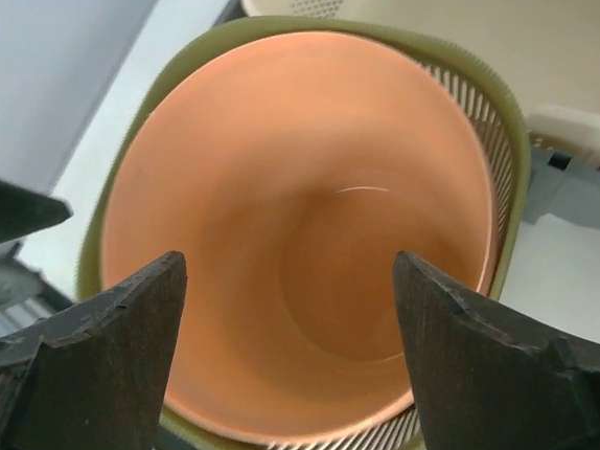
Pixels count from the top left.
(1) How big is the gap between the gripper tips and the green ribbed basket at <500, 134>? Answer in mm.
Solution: Roughly 148 mm.
